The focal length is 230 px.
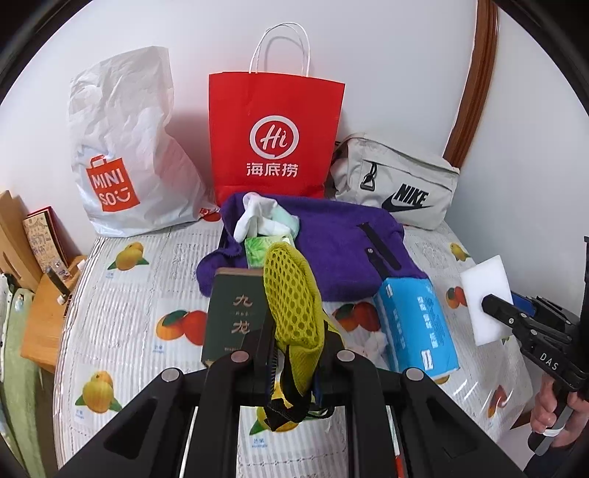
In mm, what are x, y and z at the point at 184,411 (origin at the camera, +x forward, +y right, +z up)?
(57, -36, -53)

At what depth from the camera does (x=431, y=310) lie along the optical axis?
0.269 meters

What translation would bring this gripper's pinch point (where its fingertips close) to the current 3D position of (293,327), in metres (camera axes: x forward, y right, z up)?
(-0.052, 0.001, 0.009)

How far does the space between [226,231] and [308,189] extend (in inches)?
7.49

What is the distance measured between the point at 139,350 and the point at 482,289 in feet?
1.342

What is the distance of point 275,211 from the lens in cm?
38.8

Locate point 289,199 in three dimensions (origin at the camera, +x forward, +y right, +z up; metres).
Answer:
(0.443, -0.002, 0.112)

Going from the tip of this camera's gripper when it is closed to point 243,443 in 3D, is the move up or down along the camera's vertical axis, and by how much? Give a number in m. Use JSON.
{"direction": "down", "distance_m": 0.176}

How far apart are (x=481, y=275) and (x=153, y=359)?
394 millimetres

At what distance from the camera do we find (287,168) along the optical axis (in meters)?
0.405

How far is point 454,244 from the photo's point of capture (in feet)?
1.617

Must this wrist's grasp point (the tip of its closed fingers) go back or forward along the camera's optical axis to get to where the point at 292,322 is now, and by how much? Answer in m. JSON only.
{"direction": "back", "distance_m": 0.050}

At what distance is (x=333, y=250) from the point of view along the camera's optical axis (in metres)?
0.401

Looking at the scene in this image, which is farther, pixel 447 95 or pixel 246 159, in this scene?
pixel 447 95

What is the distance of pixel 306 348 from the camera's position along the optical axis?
3.01 inches

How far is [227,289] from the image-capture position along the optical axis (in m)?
0.252

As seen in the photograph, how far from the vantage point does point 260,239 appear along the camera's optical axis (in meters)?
0.356

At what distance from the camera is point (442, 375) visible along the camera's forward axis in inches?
8.40

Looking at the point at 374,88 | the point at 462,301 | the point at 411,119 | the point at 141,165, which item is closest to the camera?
the point at 141,165

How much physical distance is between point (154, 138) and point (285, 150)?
0.227 m

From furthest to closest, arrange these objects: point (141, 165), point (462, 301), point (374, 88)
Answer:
point (374, 88) → point (462, 301) → point (141, 165)

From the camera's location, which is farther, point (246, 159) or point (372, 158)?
point (372, 158)

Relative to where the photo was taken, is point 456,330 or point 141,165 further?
point 456,330

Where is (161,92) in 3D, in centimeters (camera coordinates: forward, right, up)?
(21.7, -18.2, 22.9)

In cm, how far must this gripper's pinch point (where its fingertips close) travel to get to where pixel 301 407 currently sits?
5.8

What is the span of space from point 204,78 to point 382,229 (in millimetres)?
493

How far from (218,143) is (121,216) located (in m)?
0.215
